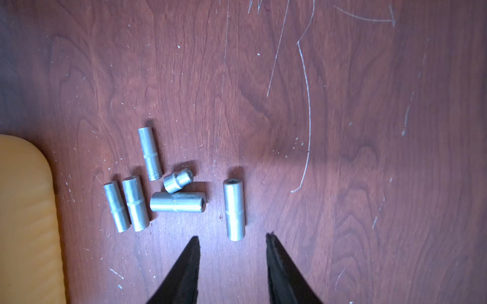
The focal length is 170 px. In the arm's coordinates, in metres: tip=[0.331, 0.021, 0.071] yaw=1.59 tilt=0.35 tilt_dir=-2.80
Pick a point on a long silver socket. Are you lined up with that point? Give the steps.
Long silver socket: at (232, 184)
Where the gripper would land: (244, 207)
Offset right in the image: about -0.010 m
Offset up in the image: about 0.019 m
Image right, in the arm's axes = (cos(yaw), sin(yaw)) = (cos(1.59), sin(1.59)) = (-0.019, 1.000)
Image up, in the arm's axes = (-sin(yaw), cos(yaw)) = (-1.000, -0.019)
Move = offset right * image right + offset up * image up = -0.010 * (-0.019, 1.000) + 0.019 * (-1.000, -0.019) = (-0.019, -0.010) m
Goal = tip + move = (0.331, 0.021) + (-0.019, -0.010) = (0.312, 0.011) m
Length of the move = sqrt((-0.019)^2 + (-0.010)^2) = 0.021 m
Lined up (within 0.02 m)? 0.021 >= 0.02, so no
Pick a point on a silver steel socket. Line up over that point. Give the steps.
Silver steel socket: at (149, 149)
Where the gripper would land: (244, 207)
Offset right in the image: about -0.084 m
Offset up in the image: about 0.043 m
Image right, in the arm's axes = (cos(yaw), sin(yaw)) = (cos(1.59), sin(1.59)) = (-0.019, 1.000)
Image up, in the arm's axes = (-sin(yaw), cos(yaw)) = (-1.000, -0.019)
Move = offset right * image right + offset up * image up = -0.084 * (-0.019, 1.000) + 0.043 * (-1.000, -0.019) = (-0.041, -0.085) m
Goal = tip + move = (0.331, 0.021) + (-0.041, -0.085) = (0.290, -0.064) m
Length of the move = sqrt((-0.041)^2 + (-0.085)^2) = 0.094 m
Lined up already (within 0.02 m)? 0.094 >= 0.02, so no
